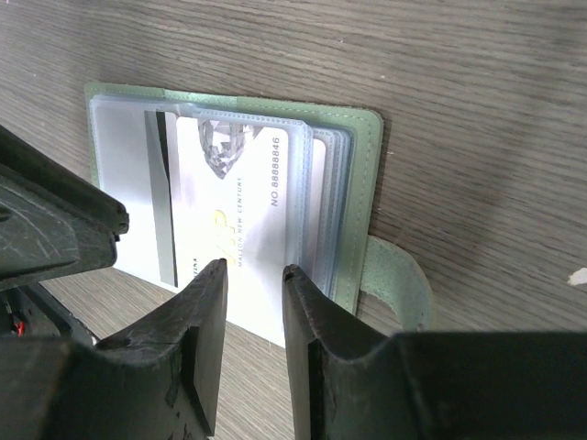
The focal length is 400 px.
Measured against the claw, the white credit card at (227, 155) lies left.
